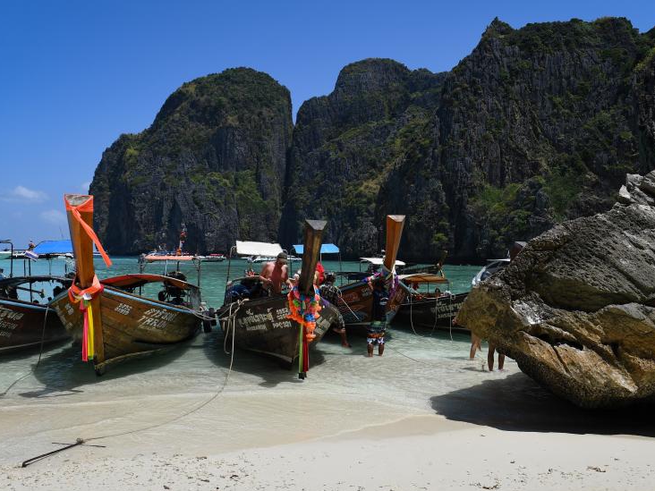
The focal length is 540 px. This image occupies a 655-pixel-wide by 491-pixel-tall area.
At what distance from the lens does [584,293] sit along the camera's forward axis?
6419 millimetres

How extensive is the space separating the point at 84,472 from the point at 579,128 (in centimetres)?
7847

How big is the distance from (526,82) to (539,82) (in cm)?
186

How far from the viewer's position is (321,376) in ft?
34.2

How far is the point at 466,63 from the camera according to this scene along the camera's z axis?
79474 mm

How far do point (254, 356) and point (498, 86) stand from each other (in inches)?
2948

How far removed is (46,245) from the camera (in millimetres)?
16809

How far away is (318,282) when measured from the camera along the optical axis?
1058cm

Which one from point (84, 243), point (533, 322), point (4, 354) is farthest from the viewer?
point (4, 354)

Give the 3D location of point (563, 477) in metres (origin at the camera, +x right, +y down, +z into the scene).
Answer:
(2.05, 2.01, 4.59)

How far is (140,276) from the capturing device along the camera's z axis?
40.3 ft

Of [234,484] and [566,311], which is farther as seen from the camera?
[566,311]

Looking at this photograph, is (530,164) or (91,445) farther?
(530,164)

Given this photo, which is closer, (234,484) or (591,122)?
(234,484)

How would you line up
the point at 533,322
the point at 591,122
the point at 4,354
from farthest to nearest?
1. the point at 591,122
2. the point at 4,354
3. the point at 533,322

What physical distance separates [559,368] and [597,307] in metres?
0.87

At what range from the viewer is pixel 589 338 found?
6328 millimetres

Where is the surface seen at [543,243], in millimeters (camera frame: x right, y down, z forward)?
(2719, -21, 6725)

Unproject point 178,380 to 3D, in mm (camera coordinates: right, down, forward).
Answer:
(-2801, 2547, 10160)

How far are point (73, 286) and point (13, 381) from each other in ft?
8.80

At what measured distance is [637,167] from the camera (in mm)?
57784

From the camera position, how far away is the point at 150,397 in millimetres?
8749

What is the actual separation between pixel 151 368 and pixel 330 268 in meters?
44.4
